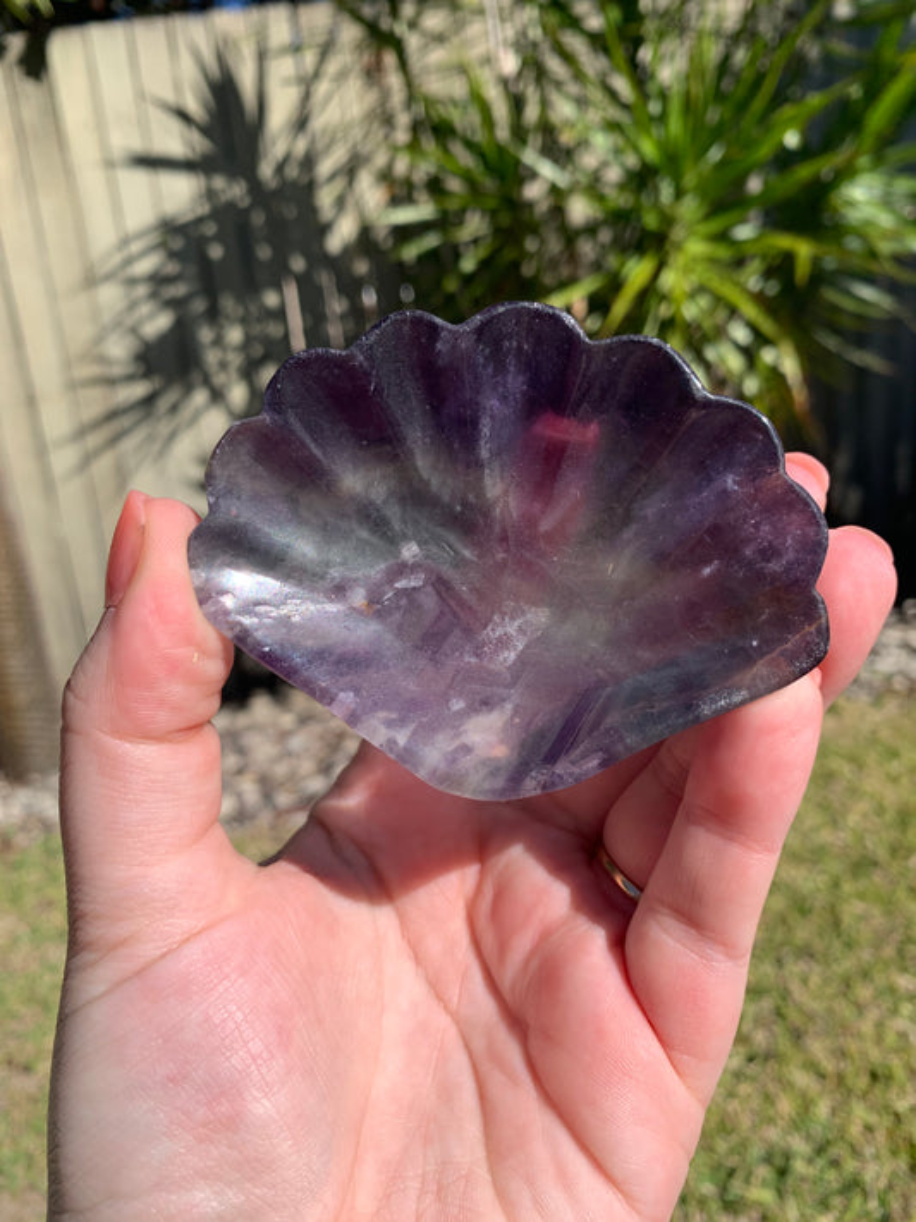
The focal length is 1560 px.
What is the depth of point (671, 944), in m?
0.23
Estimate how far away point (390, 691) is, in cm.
22.6
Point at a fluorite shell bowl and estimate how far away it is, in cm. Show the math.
Pixel: (509, 547)
Edges: (210, 511), (813, 583)
Apparent size = √((813 - 210)² + (583 - 511)²) = 607 px
Real size ≈ 8.7 cm
Distance from the camera = focal length × real size / apparent size = 1560 × 8.7 / 607 = 22.4 cm
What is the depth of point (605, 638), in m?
0.23
